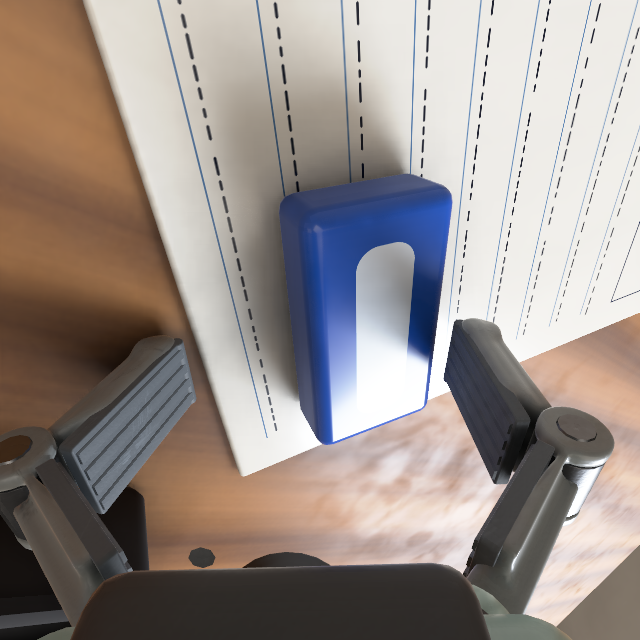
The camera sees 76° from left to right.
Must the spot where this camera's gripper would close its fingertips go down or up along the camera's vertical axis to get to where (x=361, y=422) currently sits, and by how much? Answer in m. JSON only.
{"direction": "down", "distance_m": 0.024}

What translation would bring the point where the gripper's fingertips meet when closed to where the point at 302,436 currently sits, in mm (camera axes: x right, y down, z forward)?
(-3, 37, 33)

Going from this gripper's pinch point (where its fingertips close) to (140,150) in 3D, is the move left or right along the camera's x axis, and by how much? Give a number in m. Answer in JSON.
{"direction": "left", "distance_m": 0.038}

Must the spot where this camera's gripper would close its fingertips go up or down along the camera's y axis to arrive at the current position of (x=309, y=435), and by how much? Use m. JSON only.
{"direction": "down", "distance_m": 0.037}

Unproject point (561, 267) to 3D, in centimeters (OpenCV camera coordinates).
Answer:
(10.8, -2.4, 18.3)

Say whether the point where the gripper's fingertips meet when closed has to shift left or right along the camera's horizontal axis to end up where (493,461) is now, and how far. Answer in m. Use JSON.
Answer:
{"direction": "right", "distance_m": 0.049}

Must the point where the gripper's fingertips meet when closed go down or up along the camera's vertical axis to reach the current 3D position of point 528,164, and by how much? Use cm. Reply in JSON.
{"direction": "up", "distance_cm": 6.7}

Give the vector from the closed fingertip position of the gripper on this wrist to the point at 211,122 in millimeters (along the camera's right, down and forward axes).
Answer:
(-22, -59, -37)

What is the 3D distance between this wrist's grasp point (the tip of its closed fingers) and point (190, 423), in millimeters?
51

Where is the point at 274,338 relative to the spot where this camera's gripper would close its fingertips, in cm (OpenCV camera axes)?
(-1.1, -0.5, 0.3)

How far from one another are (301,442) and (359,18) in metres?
0.145

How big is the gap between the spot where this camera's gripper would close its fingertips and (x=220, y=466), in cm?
6.6

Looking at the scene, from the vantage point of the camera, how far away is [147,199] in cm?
10.6

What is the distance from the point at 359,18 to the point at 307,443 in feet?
0.480

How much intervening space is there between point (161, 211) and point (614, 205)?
184 mm

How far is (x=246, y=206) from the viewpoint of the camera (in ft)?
0.370

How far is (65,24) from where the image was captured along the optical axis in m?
0.084

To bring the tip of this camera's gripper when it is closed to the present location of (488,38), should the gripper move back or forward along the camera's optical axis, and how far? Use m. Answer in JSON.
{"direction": "back", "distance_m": 0.019}

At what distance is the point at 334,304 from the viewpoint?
0.365ft

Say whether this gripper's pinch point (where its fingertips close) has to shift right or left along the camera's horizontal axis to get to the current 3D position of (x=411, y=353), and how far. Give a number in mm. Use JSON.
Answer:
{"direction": "right", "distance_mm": 34}
